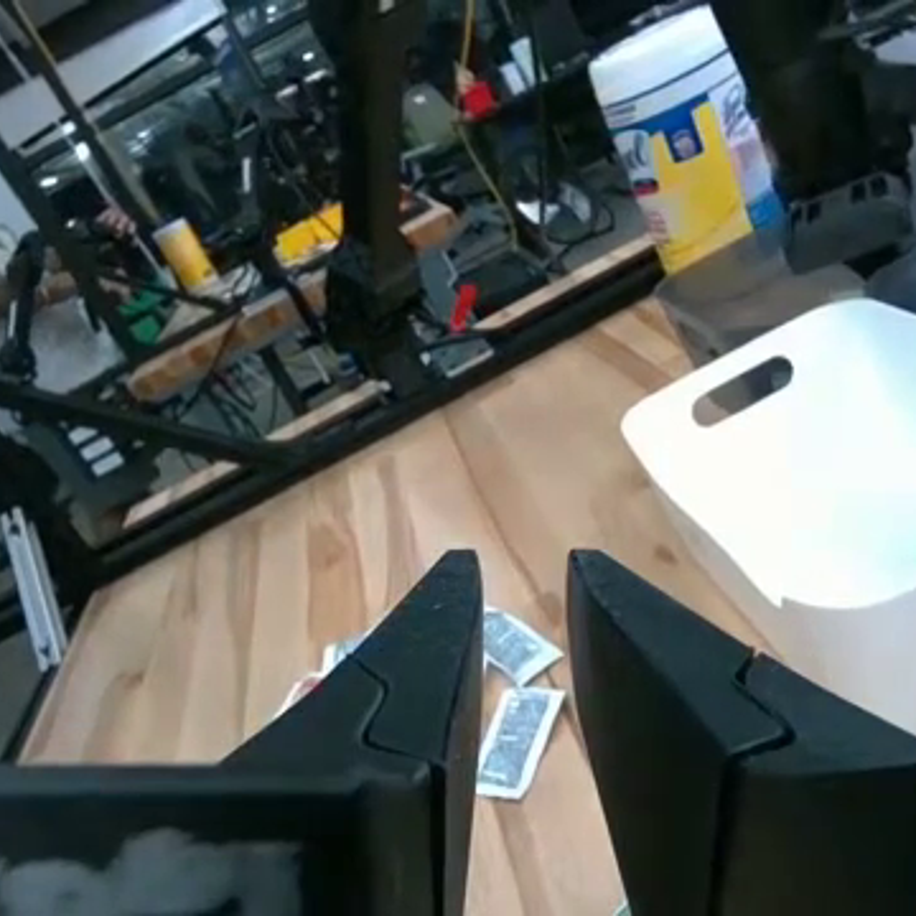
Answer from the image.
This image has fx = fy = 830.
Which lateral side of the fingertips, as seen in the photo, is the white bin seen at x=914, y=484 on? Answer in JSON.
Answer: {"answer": "right"}
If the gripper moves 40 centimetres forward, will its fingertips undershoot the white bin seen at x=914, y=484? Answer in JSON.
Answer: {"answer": false}
